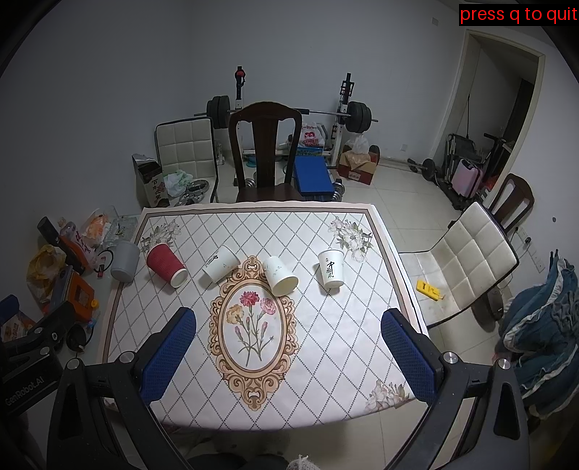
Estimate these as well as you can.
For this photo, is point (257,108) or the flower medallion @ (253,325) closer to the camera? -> the flower medallion @ (253,325)
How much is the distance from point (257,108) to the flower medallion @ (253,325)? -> 113.9 centimeters
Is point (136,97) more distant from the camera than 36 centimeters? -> yes
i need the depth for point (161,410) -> 35.2 centimeters
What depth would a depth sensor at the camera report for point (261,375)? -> 44.7 centimeters
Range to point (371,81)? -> 184.0 centimeters
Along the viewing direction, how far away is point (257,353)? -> 48.1 centimeters
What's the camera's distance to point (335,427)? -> 88.5 centimeters
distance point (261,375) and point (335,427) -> 87.6 centimeters
